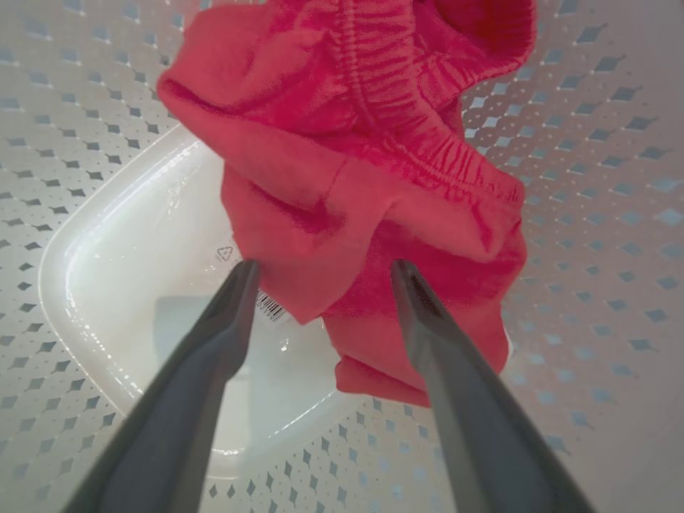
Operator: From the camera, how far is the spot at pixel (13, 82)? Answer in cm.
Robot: about 10.9 cm
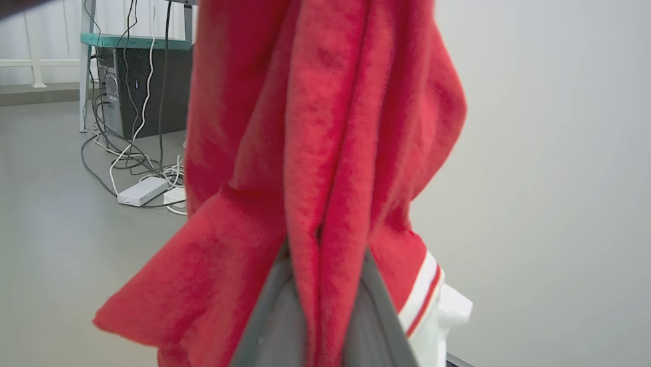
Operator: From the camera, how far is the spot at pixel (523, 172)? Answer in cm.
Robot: about 50.4 cm
